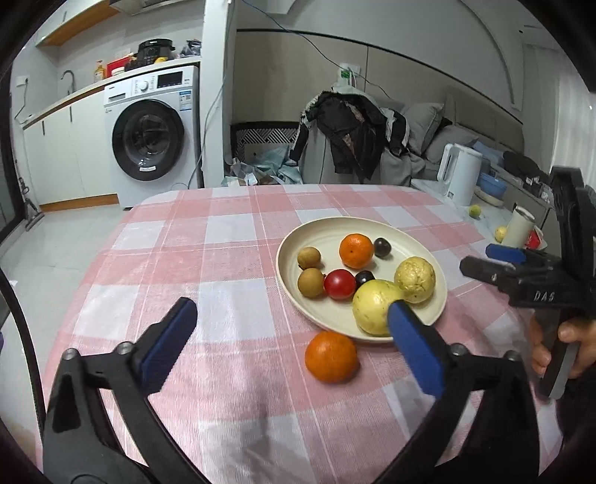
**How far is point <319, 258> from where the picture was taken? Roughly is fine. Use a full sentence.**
The estimated depth of point <319, 258> from the camera is 26 centimeters.

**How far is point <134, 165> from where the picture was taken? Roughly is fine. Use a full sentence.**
The estimated depth of point <134, 165> from the camera is 108 centimeters.

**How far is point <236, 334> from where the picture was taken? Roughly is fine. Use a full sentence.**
The estimated depth of point <236, 334> from the camera is 19 centimeters.

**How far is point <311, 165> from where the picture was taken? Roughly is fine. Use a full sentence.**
The estimated depth of point <311, 165> from the camera is 134 centimeters.

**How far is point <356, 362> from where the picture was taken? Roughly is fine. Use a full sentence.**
The estimated depth of point <356, 362> from the camera is 15 centimeters.

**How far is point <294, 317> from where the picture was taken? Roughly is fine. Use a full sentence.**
The estimated depth of point <294, 317> from the camera is 21 centimeters.

